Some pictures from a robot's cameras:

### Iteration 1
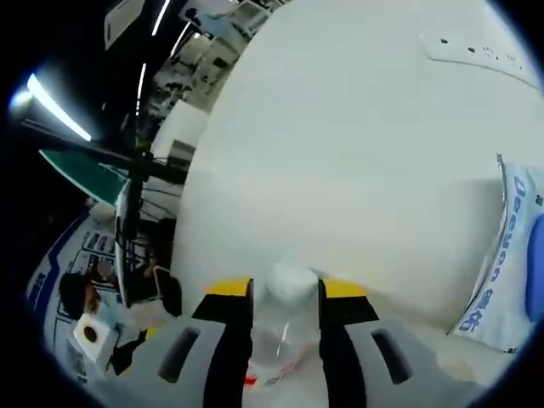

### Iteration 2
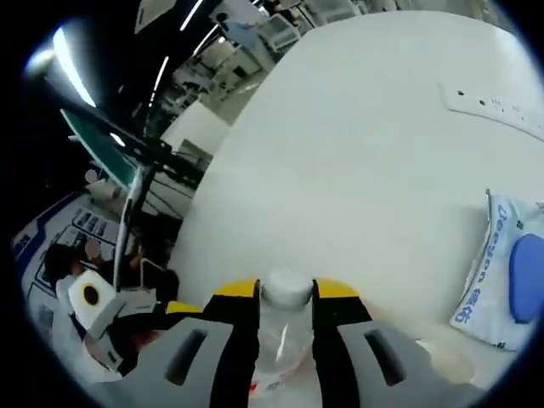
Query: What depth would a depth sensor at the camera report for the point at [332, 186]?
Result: 7.3 inches or so.
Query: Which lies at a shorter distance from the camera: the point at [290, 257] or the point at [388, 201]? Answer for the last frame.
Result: Should be the point at [388, 201].
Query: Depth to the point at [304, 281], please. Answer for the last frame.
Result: Roughly 4.0 inches from the viewpoint.
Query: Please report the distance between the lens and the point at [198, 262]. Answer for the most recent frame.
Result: 11.1 inches from the camera.
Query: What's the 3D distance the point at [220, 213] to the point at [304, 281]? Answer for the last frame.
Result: Close to 9.0 inches.
